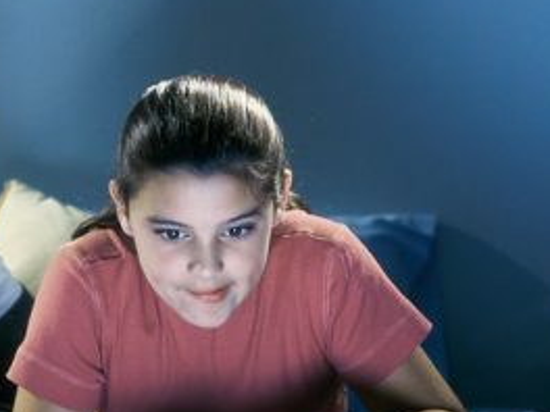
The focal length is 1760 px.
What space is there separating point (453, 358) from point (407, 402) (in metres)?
1.10

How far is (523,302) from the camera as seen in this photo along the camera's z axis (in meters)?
3.12

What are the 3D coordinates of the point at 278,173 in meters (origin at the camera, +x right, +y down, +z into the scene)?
(0.00, -0.04, 1.96)

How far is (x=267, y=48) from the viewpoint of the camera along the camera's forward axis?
3.04 metres

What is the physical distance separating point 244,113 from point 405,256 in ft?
3.23

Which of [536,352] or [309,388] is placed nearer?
[309,388]

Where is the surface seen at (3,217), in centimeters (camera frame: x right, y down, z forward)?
(-43, 2, 277)

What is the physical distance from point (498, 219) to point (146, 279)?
1.21 metres

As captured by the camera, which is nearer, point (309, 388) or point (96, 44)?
point (309, 388)

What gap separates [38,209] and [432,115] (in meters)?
0.73

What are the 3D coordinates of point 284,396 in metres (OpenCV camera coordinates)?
(0.01, 0.22, 2.05)

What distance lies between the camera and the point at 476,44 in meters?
3.06

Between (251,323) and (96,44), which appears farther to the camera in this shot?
(96,44)

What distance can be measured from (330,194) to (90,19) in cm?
51

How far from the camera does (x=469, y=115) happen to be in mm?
3067

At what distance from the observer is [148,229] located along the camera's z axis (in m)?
1.89

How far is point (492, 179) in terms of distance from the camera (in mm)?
3089

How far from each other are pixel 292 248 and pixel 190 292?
207 millimetres

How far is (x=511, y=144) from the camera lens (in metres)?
3.08

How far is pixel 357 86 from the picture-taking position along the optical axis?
10.0 ft

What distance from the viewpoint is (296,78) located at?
3.04 m
